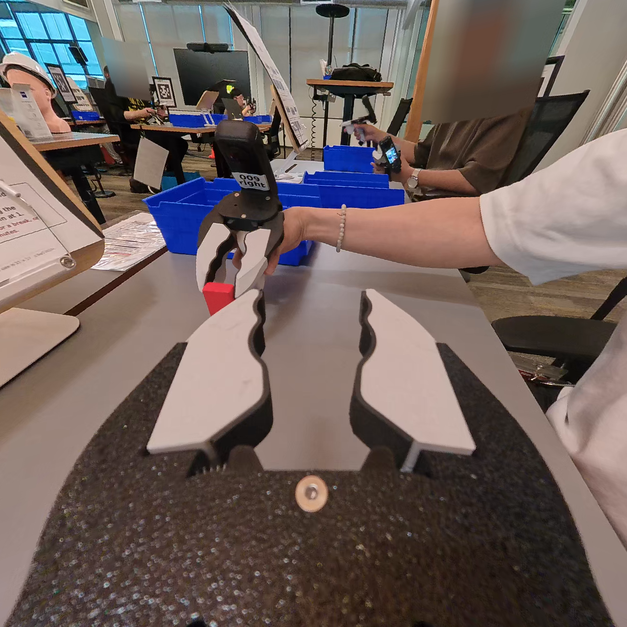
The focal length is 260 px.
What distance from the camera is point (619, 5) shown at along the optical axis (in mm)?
2329

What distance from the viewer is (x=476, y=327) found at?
0.375 meters

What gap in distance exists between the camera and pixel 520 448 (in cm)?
6.0

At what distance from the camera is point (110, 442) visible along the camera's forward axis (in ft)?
0.200

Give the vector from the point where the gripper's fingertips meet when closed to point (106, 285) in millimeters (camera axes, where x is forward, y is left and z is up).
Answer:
(289, 339, 36)

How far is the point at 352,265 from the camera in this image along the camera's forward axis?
0.517 metres

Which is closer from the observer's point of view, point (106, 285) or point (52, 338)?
point (52, 338)

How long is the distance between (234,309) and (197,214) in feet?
1.387

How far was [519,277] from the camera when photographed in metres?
2.010

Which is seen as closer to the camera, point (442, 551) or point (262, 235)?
point (442, 551)

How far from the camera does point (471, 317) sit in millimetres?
394

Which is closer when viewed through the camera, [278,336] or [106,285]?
[278,336]

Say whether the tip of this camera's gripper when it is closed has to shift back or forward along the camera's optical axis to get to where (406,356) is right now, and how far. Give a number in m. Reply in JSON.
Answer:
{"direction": "back", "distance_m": 0.058}

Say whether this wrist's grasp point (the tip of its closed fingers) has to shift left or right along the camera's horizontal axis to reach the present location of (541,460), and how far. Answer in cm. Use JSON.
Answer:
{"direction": "right", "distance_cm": 5.1}

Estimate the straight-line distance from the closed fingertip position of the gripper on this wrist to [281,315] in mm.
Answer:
246

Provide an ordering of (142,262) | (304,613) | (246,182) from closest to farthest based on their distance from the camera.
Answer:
1. (304,613)
2. (246,182)
3. (142,262)

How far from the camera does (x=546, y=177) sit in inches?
11.63

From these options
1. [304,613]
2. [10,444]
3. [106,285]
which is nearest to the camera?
[304,613]

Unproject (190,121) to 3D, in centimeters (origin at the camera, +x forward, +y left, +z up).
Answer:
(280.2, 130.6, 204.7)

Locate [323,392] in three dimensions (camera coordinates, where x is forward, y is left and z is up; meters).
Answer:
(0.281, -0.011, -0.085)

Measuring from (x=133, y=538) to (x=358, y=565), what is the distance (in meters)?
0.037

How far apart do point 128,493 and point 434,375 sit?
0.260ft

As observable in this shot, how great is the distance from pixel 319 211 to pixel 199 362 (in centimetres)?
35.2

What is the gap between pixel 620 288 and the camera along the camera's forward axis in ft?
2.734

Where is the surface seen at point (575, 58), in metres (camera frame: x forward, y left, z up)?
(2.551, -2.538, 2.472)

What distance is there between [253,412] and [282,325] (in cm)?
30.0

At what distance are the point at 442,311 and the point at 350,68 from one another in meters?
2.793
